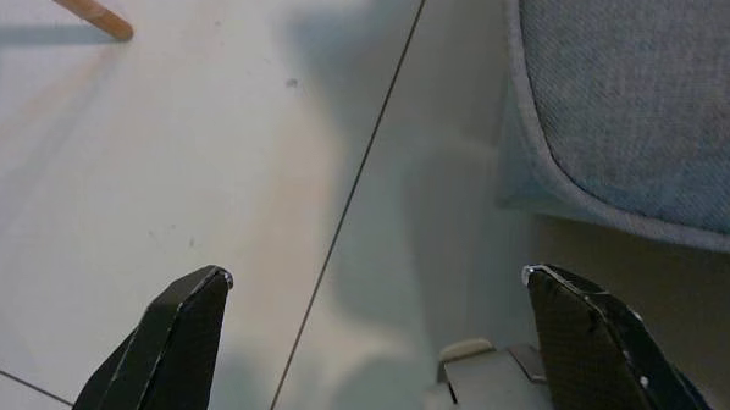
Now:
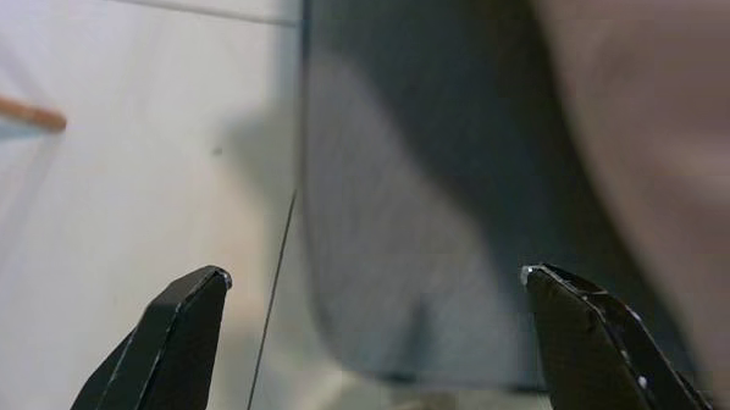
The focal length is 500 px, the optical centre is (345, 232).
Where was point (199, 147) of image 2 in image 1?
[272, 74]
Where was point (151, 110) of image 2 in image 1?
[226, 30]
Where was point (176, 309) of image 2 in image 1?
on the gripper
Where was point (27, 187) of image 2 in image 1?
[80, 96]
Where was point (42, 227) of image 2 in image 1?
[89, 140]
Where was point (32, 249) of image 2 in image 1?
[74, 162]
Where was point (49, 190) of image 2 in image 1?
[103, 102]
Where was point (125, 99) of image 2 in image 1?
[198, 15]
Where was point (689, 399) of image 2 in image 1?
on the gripper
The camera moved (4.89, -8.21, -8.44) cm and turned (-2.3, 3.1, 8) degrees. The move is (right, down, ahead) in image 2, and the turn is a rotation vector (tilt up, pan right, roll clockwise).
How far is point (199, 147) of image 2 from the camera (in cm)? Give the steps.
Match in image 1: (272, 74)
Lens distortion: small
Without the rotation = (272, 74) rotated by (2.3, -3.1, -8) degrees = (220, 64)
Parallax in y = 64 - 147 = -83 px
Pixels from centre = 64 - 232 = -168 px
Depth = (focal length × move down - pixels from centre × move ahead) / parallax = (500 × (-8.21) - (-168) × (-8.44)) / (-83) = (-4105 - 1417.92) / (-83) = -5522.92 / (-83) = 66.5 cm
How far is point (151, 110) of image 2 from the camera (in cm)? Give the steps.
Match in image 1: (226, 30)
Lens distortion: small
Without the rotation = (226, 30) rotated by (2.3, -3.1, -8) degrees = (165, 24)
Parallax in y = 24 - 110 = -86 px
Pixels from centre = 24 - 232 = -208 px
Depth = (focal length × move down - pixels from centre × move ahead) / parallax = (500 × (-8.21) - (-208) × (-8.44)) / (-86) = (-4105 - 1755.52) / (-86) = -5860.52 / (-86) = 68.1 cm
